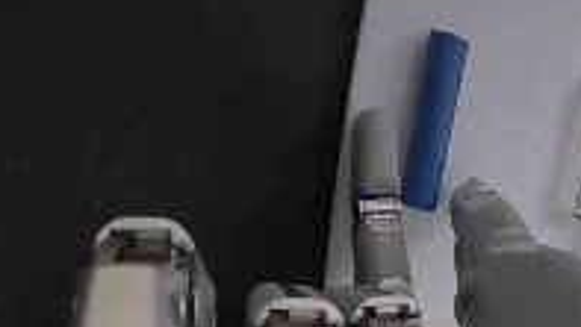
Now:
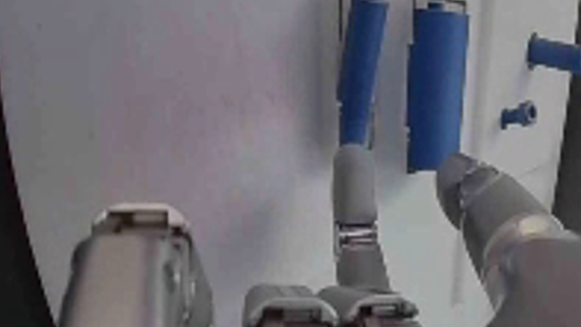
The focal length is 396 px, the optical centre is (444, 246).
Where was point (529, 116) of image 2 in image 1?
out of view
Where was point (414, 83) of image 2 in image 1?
out of view
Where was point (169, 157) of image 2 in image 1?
[457, 161]
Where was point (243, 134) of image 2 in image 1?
[511, 169]
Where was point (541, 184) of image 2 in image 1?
out of view
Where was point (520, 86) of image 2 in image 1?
out of view
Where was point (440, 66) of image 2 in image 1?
out of view
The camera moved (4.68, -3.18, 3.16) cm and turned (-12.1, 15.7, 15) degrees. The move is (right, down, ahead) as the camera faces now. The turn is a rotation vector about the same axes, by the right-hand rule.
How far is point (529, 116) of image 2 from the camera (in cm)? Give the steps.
In image 1: out of view, so can't triangulate
Depth ≈ 25.0 cm
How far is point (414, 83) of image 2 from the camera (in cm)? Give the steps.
In image 1: out of view, so can't triangulate
Depth ≈ 17.8 cm
